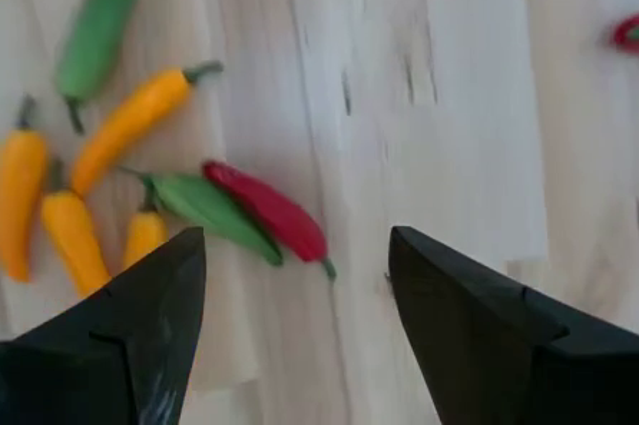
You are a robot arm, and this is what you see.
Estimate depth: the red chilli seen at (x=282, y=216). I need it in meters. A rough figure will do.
0.17 m
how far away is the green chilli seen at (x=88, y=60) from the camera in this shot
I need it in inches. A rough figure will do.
6 in
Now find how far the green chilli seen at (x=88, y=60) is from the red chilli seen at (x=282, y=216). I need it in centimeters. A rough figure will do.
9 cm
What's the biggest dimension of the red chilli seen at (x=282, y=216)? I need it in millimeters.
55 mm
